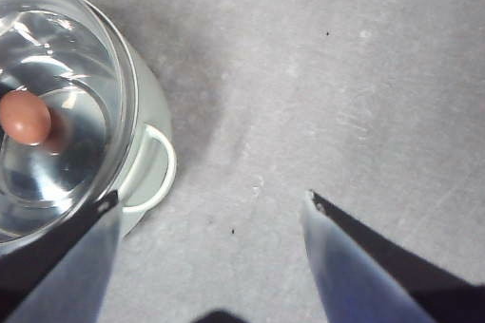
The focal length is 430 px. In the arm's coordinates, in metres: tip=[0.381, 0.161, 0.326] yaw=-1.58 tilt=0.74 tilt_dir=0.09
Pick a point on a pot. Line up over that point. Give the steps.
Pot: at (150, 166)
Spot straight below the gripper: (238, 257)
Error right in the image ≈ -0.067 m
Error up in the image ≈ 0.063 m
Image right, in the arm's axes = (cos(yaw), sin(yaw)) = (cos(-1.58), sin(-1.58)) = (-0.009, -1.000)
Image up, in the arm's axes = (-sin(yaw), cos(yaw)) = (1.000, -0.009)
Move = error right × image right + error up × image up = -0.067 × (-0.009, -1.000) + 0.063 × (1.000, -0.009) = (0.064, 0.066) m
New position = tip + move = (0.381, 0.161) + (0.064, 0.066) = (0.445, 0.227) m
Distance to move = √(0.064² + 0.066²) = 0.092 m
Lined up before the move (within 0.02 m)? 0.092 ≥ 0.02, so no
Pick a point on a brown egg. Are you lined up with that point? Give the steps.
Brown egg: at (24, 117)
Spot straight below the gripper: (238, 257)
Error right in the image ≈ -0.187 m
Error up in the image ≈ 0.113 m
Image right, in the arm's axes = (cos(yaw), sin(yaw)) = (cos(-1.58), sin(-1.58)) = (-0.009, -1.000)
Image up, in the arm's axes = (-sin(yaw), cos(yaw)) = (1.000, -0.009)
Move = error right × image right + error up × image up = -0.187 × (-0.009, -1.000) + 0.113 × (1.000, -0.009) = (0.115, 0.186) m
New position = tip + move = (0.381, 0.161) + (0.115, 0.186) = (0.496, 0.347) m
Distance to move = √(0.115² + 0.186²) = 0.219 m
Lined up (within 0.02 m)? 0.219 ≥ 0.02, so no
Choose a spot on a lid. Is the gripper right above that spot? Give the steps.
Lid: at (44, 34)
Spot straight below the gripper: (238, 257)
Error right in the image ≈ -0.168 m
Error up in the image ≈ 0.182 m
Image right, in the arm's axes = (cos(yaw), sin(yaw)) = (cos(-1.58), sin(-1.58)) = (-0.009, -1.000)
Image up, in the arm's axes = (-sin(yaw), cos(yaw)) = (1.000, -0.009)
Move = error right × image right + error up × image up = -0.168 × (-0.009, -1.000) + 0.182 × (1.000, -0.009) = (0.184, 0.166) m
New position = tip + move = (0.381, 0.161) + (0.184, 0.166) = (0.565, 0.327) m
Distance to move = √(0.184² + 0.166²) = 0.248 m
Lined up (within 0.02 m)? 0.248 ≥ 0.02, so no
